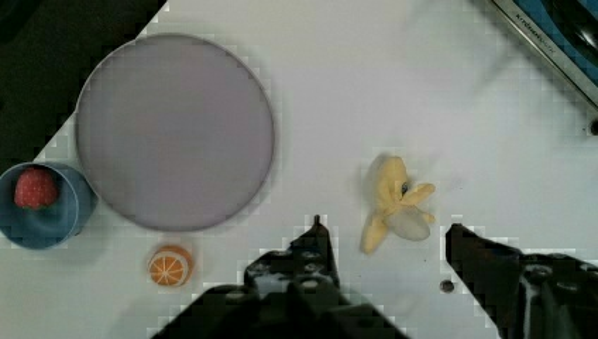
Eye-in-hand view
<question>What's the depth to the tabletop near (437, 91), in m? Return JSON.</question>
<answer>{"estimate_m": 0.57}</answer>
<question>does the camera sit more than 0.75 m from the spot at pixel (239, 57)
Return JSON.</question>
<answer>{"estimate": false}</answer>
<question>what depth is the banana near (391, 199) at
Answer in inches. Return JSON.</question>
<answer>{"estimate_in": 22}</answer>
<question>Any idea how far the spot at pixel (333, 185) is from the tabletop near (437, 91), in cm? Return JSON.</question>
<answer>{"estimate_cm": 19}</answer>
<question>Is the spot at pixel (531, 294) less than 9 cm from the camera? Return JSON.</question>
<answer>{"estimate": false}</answer>
